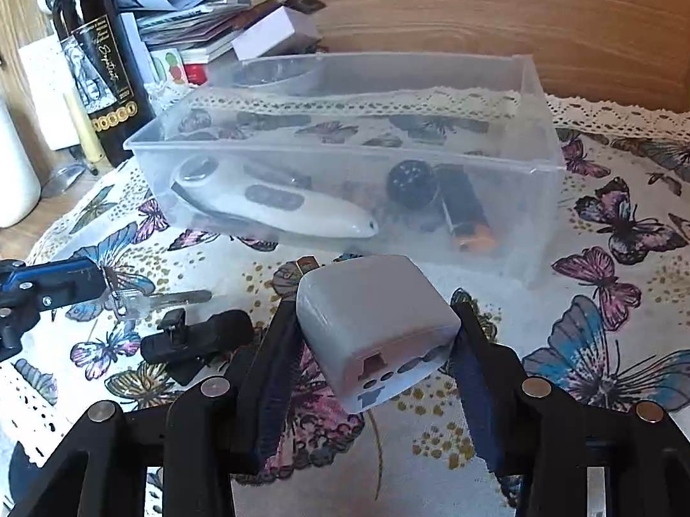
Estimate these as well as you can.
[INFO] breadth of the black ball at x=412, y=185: 0.024 m
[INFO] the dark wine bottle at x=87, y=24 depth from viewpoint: 0.267 m
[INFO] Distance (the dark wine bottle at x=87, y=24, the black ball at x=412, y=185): 0.347 m
